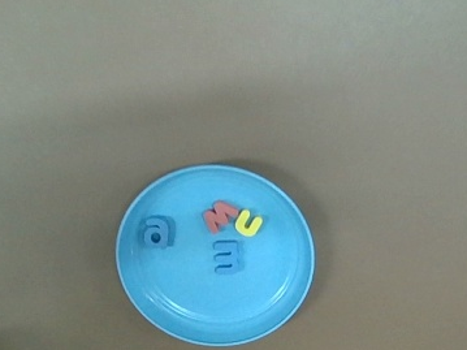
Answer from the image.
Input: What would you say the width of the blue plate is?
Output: To fit around the blue plate, the fingers should spread 19.6 centimetres.
